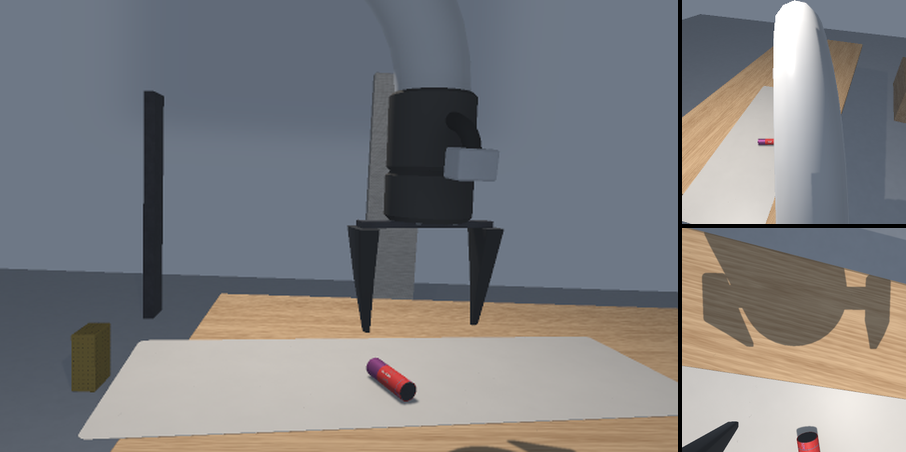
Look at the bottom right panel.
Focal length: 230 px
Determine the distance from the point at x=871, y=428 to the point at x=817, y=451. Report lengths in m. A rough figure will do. I get 0.06 m.
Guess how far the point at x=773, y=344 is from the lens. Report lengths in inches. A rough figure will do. I'd say 9 in.
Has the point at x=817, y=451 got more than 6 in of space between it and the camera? yep
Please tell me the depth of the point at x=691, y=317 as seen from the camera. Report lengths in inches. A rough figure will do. Depth: 10 in.
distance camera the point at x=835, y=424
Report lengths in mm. It's 230 mm away.
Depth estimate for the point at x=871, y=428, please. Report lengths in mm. Roughly 225 mm.
